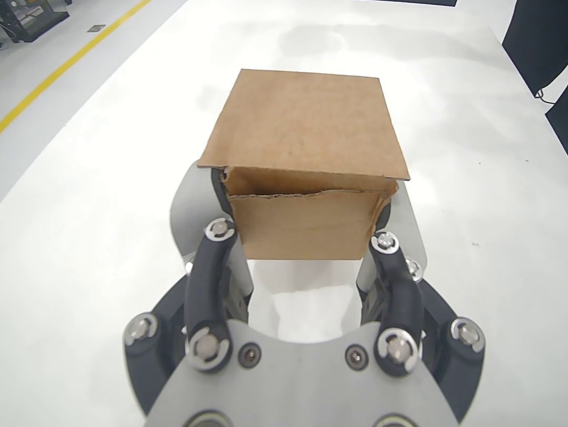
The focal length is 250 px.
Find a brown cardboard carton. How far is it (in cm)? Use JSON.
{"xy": [308, 150], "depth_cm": 10.3}
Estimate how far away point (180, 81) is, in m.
0.348
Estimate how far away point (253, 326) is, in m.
0.176
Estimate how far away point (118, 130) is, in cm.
29.5
